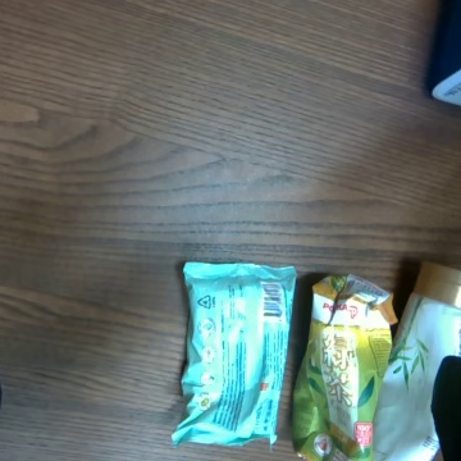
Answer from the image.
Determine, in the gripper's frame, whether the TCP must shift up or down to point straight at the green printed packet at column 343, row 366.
Down.

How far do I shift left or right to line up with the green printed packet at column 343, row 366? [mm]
89 mm to the right.

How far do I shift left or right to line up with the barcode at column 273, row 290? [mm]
45 mm to the right.

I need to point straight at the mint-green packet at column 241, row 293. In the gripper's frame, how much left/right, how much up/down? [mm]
21 mm to the right, 93 mm down.

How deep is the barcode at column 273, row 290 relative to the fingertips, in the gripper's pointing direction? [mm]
178 mm.

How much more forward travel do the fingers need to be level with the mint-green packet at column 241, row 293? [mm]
170 mm.

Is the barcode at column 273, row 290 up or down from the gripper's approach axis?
Down.

